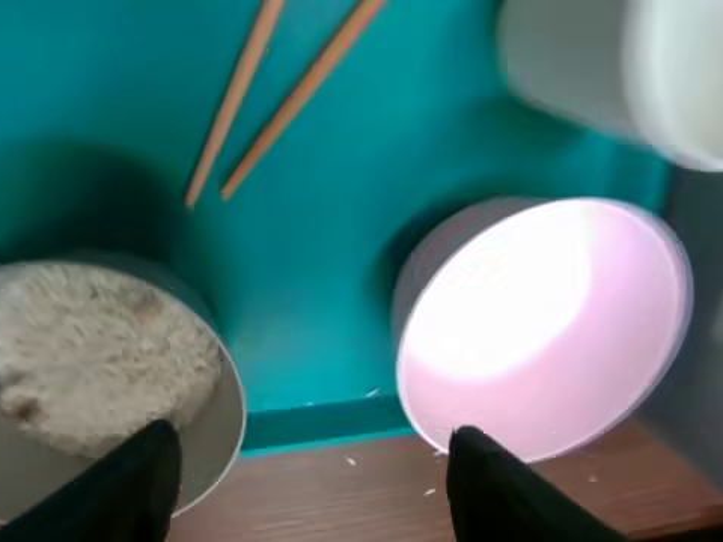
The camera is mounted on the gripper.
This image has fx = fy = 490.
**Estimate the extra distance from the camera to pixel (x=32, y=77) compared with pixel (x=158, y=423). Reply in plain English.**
The distance from the camera to pixel (x=32, y=77) minus the distance to pixel (x=158, y=423) comes out to 3.0 inches.

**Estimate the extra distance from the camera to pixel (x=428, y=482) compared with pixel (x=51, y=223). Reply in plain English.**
The distance from the camera to pixel (x=428, y=482) minus the distance to pixel (x=51, y=223) comes out to 4.2 inches.

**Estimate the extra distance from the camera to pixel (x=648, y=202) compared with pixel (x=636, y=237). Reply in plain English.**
The distance from the camera to pixel (x=648, y=202) minus the distance to pixel (x=636, y=237) comes out to 1.3 inches.

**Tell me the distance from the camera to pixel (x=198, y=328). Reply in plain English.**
The depth of pixel (x=198, y=328) is 8.3 inches.

